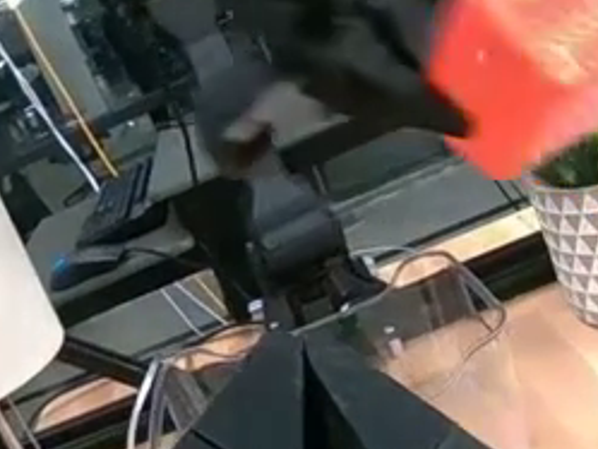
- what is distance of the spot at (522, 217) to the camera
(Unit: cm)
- Roughly 89.1 centimeters from the viewpoint.
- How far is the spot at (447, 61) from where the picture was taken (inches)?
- 15.3 inches, roughly.
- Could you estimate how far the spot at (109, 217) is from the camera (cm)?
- Roughly 128.3 centimeters.
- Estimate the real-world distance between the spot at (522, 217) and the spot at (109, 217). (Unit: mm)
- ~688 millimeters
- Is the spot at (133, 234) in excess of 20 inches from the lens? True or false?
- True.
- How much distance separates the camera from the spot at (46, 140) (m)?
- Roughly 3.697 meters.
